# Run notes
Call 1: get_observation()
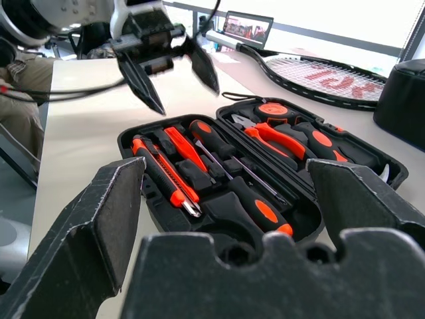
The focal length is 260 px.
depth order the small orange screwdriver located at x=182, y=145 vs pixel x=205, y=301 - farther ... small orange screwdriver located at x=182, y=145
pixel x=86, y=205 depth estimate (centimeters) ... 6.3
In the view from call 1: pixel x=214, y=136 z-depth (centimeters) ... 34.7
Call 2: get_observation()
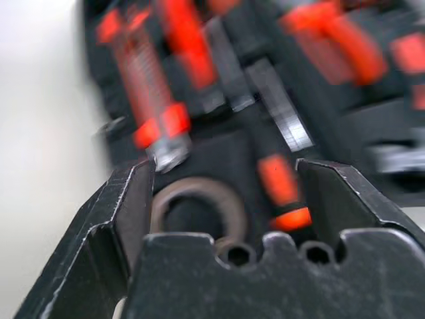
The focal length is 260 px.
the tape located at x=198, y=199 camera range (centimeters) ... 15.6
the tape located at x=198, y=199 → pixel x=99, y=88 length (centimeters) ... 10.1
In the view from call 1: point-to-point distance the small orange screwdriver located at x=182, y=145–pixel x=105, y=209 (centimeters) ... 27.1
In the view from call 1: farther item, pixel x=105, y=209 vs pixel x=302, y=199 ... pixel x=302, y=199
